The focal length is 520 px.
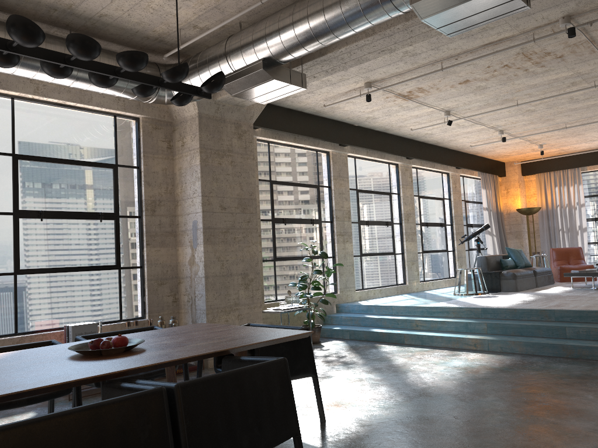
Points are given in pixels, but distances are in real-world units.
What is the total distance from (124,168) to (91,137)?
1.71 ft

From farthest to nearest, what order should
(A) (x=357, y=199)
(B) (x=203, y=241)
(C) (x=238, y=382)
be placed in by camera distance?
(A) (x=357, y=199) → (B) (x=203, y=241) → (C) (x=238, y=382)

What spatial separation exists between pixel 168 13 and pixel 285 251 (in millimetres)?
4146

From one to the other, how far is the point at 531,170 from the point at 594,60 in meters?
7.85

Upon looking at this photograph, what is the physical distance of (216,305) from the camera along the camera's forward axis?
21.0 feet

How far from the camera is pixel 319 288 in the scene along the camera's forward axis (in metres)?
7.70

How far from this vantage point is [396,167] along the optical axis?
10878mm

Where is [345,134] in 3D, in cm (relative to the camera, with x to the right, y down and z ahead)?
(83, -160, 922)

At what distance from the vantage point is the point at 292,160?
338 inches

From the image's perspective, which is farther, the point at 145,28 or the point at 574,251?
the point at 574,251

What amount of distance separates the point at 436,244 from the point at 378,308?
405cm

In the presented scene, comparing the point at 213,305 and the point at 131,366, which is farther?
the point at 213,305

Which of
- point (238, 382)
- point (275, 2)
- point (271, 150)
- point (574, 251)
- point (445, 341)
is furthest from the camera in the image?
point (574, 251)

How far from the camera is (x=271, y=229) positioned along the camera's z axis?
810 centimetres

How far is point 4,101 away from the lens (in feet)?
17.9

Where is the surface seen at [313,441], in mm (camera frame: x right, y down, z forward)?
(102, 1495, 3549)

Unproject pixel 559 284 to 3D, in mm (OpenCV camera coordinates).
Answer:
(5269, 1233, 10465)

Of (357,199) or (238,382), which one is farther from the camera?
(357,199)

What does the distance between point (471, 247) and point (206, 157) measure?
344 inches

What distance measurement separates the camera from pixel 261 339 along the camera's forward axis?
328 cm

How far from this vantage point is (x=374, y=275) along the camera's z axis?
9.98 meters

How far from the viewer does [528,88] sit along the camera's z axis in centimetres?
788

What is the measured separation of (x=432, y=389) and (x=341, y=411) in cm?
101
